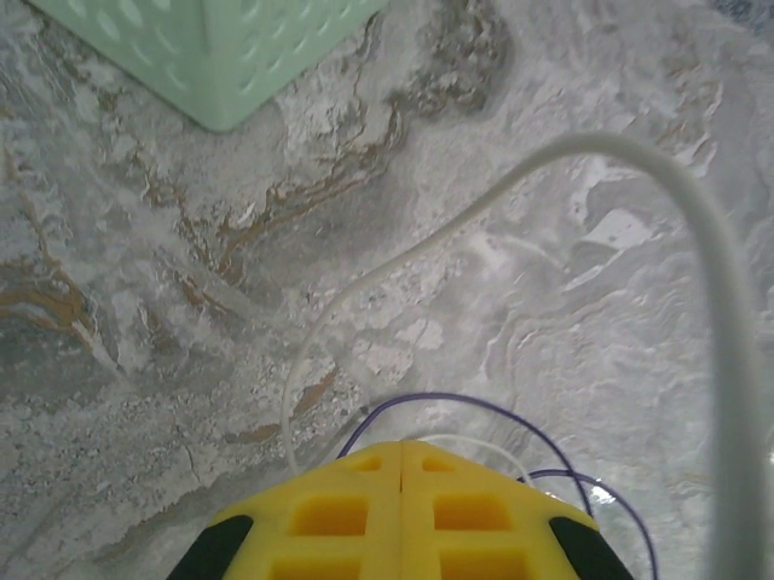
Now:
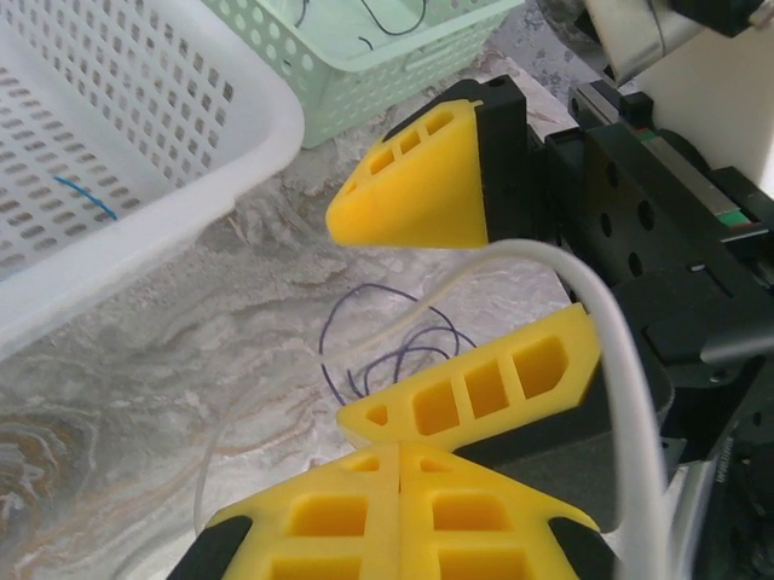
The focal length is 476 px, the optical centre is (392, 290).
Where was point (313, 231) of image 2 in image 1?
[257, 305]
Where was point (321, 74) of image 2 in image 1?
out of view
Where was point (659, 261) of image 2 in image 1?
out of view
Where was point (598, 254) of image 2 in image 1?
out of view
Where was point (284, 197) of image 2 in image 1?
[190, 245]
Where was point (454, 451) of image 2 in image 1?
moved
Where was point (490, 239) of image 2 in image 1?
out of view
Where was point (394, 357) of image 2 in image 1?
hidden
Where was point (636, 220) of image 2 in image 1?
moved
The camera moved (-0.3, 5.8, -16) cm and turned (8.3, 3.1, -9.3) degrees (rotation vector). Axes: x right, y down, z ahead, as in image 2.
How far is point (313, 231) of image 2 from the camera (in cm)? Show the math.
Same point in image 1: (257, 305)
Lens distortion: small
Corrected for the turn = (257, 305) rotated by (-8.3, -3.1, 9.3) degrees = (221, 350)
Parallax in y = 350 − 231 = 119 px
Pixels from centre = 350 − 290 = 60 px
Depth = (focal length × move down − pixels from centre × move ahead) ÷ parallax = (476 × 5.8 − 60 × (-16)) ÷ 119 = (2760.8 − (-960)) ÷ 119 = 3720.8 ÷ 119 = 31.3 cm
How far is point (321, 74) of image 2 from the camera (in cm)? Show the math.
Same point in image 1: out of view, so can't triangulate
Estimated depth ≈ 27.8 cm
